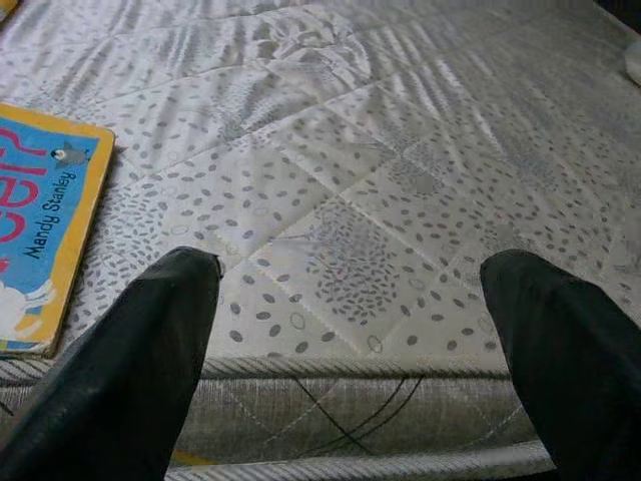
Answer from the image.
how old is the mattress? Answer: Can't tell the mattress's age from a photo.
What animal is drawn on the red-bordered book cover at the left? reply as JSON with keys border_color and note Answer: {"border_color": "yellow", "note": "the border is yellow, not red; a small bird is drawn near the author's name and part of a white animal shows lower down"}
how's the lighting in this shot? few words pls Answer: dim, with soft sheen on the fabric
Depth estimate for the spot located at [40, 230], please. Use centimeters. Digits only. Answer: 22.8
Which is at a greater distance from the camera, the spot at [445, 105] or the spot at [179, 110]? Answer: spot at [445, 105]
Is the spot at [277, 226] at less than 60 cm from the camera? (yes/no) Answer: yes
